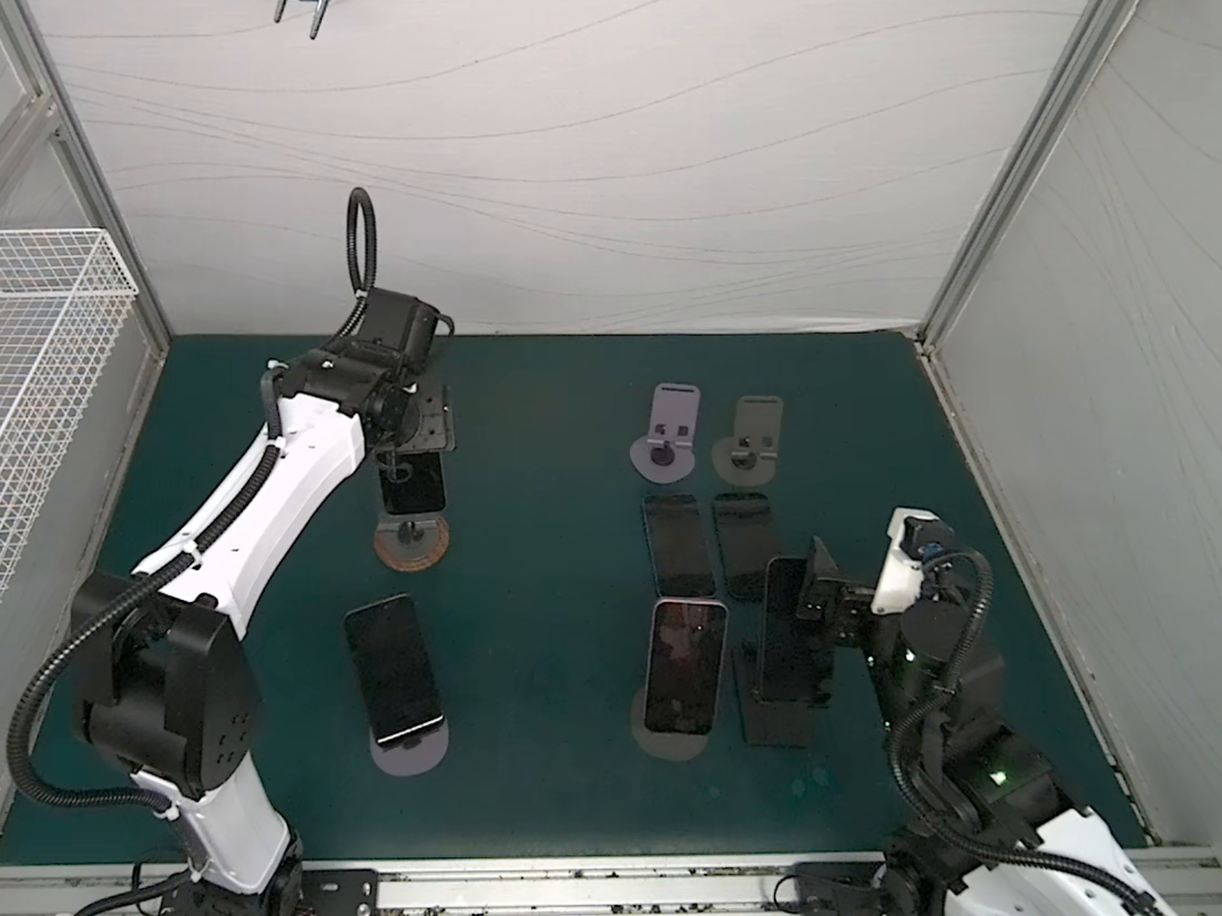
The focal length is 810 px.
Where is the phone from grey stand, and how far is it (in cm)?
(739, 517), 103.7 cm
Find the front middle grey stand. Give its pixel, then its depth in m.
(678, 747), 0.852 m
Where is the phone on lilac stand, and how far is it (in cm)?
(682, 558), 99.3 cm
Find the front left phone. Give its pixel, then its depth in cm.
(403, 694), 79.8 cm
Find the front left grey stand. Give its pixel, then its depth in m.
(416, 756), 0.849 m
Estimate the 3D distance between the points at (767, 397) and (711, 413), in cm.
7.2
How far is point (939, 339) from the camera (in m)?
1.27
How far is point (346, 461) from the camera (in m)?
0.59
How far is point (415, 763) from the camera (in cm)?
84.3
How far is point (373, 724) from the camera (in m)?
0.78
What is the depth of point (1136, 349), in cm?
87.5
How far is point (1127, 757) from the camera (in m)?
0.90
